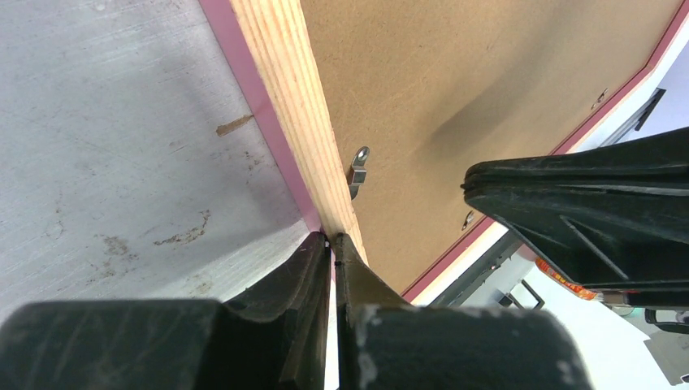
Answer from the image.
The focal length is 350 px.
depth at the spot at pixel (x=511, y=70) (cm)	18
the spot at pixel (x=412, y=342) camera range (cm)	3
depth of the spot at pixel (x=290, y=321) (cm)	6
extra depth of the spot at pixel (x=623, y=23) over the spot at pixel (x=670, y=183) (cm)	12
camera depth of the spot at pixel (x=431, y=78) (cm)	14
3D dist the spot at pixel (x=670, y=183) to the spot at pixel (x=412, y=342) (cm)	15
the spot at pixel (x=662, y=153) distance from lens (cm)	13
